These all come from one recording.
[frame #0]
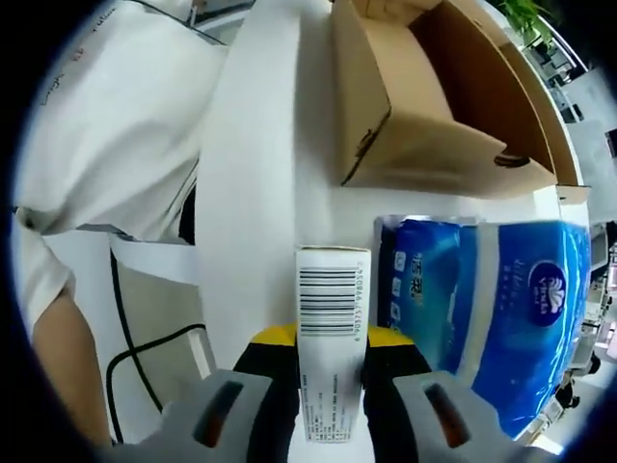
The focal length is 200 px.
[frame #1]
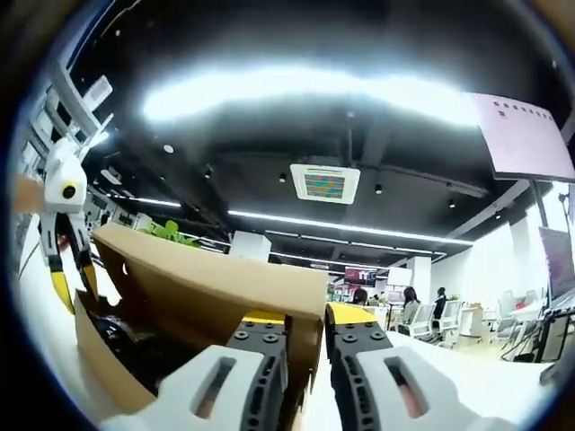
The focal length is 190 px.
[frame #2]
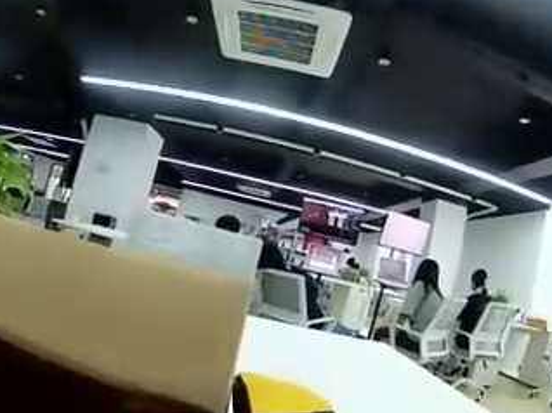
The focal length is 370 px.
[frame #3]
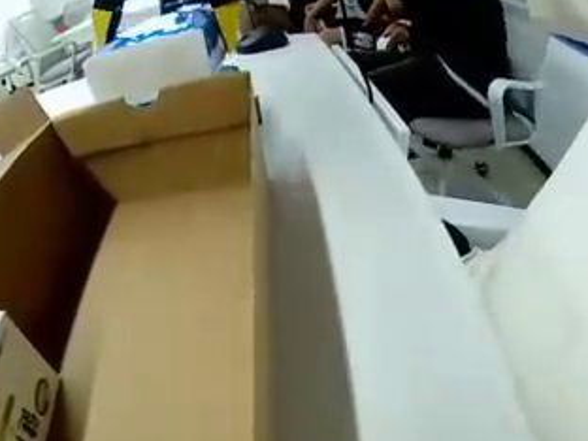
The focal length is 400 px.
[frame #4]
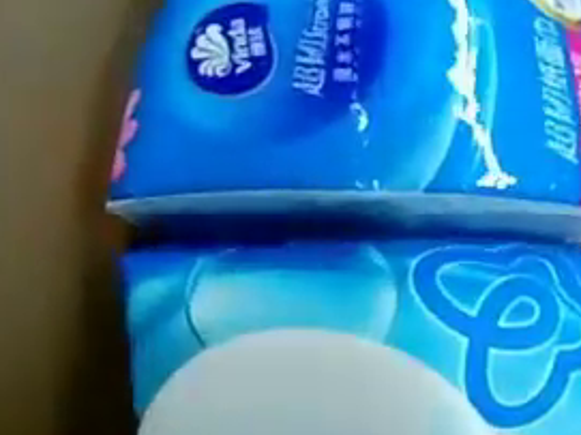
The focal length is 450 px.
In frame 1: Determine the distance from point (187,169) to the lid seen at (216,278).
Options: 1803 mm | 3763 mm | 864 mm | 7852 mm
3763 mm
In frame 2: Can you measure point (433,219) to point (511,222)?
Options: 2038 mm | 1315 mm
1315 mm
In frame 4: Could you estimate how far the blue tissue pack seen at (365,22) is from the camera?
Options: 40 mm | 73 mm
73 mm
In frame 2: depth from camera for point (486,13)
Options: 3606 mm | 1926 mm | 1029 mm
1926 mm
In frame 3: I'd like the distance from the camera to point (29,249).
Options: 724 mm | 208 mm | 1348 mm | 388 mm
208 mm
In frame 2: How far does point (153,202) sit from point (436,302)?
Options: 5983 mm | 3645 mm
3645 mm
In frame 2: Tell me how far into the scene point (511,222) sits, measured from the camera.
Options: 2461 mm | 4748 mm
4748 mm
